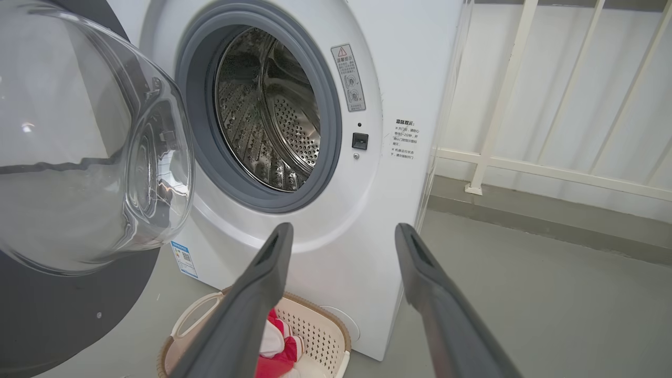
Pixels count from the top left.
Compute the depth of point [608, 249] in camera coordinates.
about 37.5 in
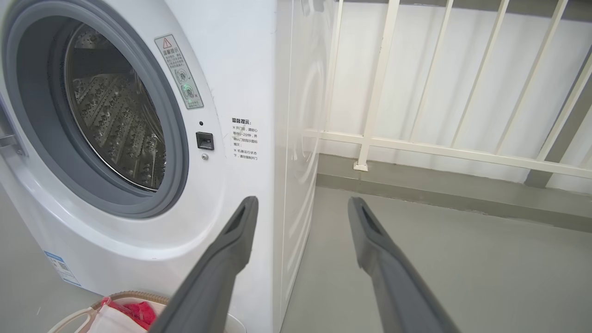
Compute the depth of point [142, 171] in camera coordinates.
about 25.6 in
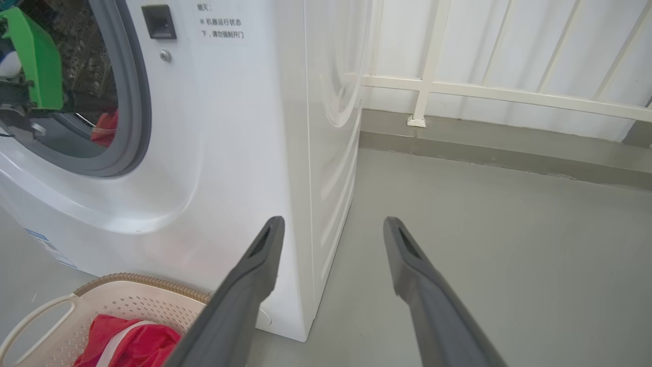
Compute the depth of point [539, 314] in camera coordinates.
about 19.6 in
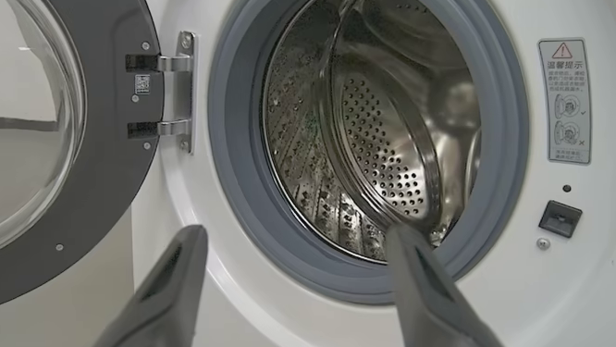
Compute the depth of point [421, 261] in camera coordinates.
about 3.7 in
